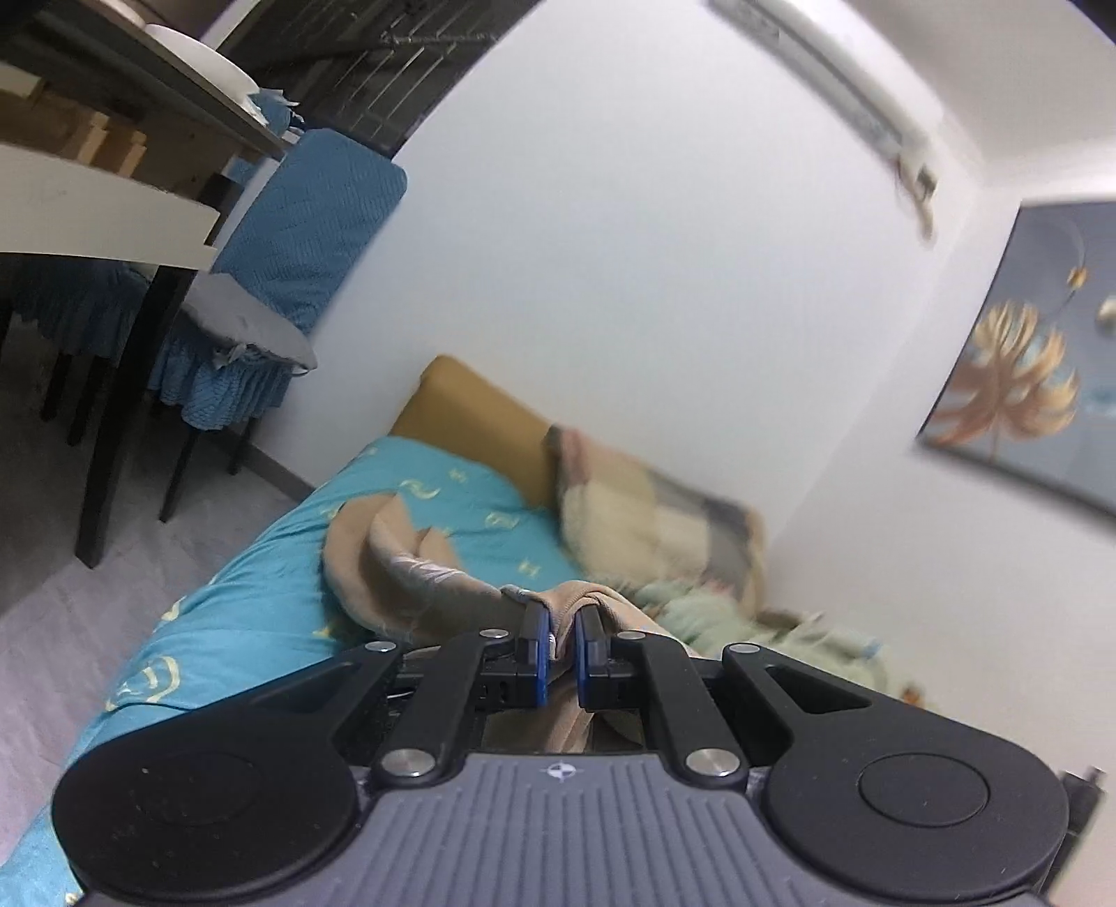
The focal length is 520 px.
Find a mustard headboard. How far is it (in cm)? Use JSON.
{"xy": [481, 405], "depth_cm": 119.7}
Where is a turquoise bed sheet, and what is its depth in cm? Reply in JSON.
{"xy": [230, 614], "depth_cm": 37.3}
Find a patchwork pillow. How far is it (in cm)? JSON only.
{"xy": [662, 509], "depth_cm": 119.7}
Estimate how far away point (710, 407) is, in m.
1.38
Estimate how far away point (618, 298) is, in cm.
127.3
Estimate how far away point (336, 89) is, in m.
1.11
